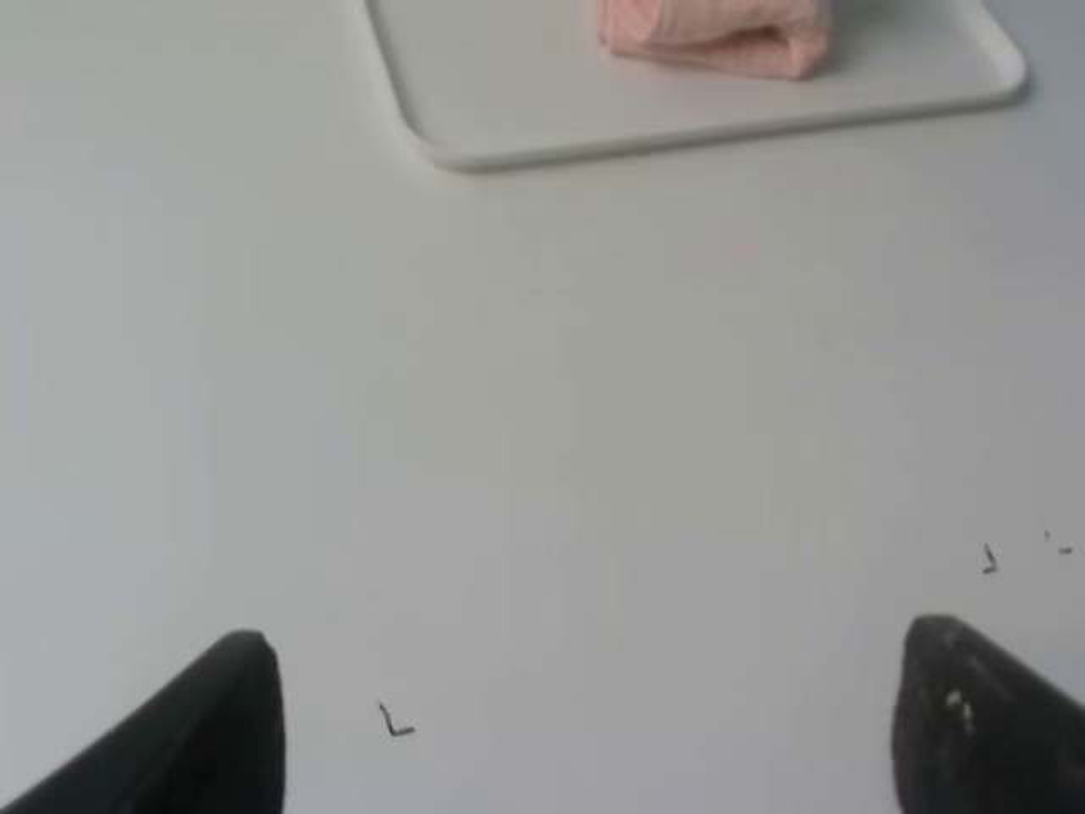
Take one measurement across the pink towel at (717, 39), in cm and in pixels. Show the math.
Actual span ≈ 12.9 cm
Opposite edges: (599, 39), (829, 39)
Span in the image = 829 − 599 = 230 px
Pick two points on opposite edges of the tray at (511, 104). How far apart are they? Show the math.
Actual span ≈ 37.8 cm
Opposite edges: (394, 85), (1024, 85)
Span in the image = 1024 − 394 = 630 px
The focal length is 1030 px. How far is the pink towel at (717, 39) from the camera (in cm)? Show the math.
Distance from the camera = focal length × actual span / span in the image = 1030 × 12.9 / 230 = 57.8 cm
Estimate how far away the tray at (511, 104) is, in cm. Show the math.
Distance from the camera = focal length × actual span / span in the image = 1030 × 37.8 / 630 = 61.8 cm
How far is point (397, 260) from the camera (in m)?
0.489
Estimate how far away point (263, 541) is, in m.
0.393
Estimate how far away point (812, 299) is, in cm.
51.4
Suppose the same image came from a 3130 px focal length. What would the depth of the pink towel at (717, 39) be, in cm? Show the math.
Distance from the camera = focal length × actual span / span in the image = 3130 × 12.9 / 230 = 175.6 cm
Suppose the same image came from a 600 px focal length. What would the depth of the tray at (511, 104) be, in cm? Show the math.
Distance from the camera = focal length × actual span / span in the image = 600 × 37.8 / 630 = 36.0 cm
